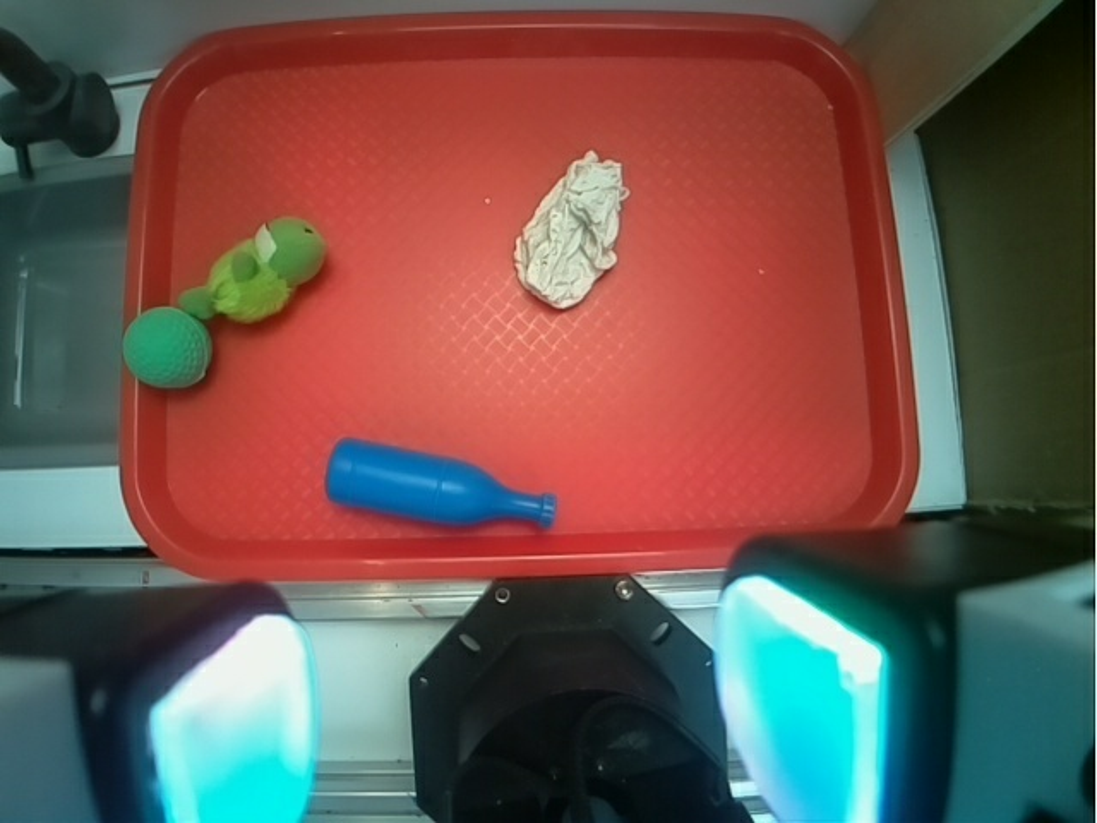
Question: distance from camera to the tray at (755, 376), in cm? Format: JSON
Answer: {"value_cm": 30.4}

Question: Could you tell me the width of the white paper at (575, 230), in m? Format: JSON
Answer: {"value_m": 0.053}

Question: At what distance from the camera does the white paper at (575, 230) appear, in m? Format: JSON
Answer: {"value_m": 0.302}

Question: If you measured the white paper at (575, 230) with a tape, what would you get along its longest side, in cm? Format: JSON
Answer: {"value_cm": 8.2}

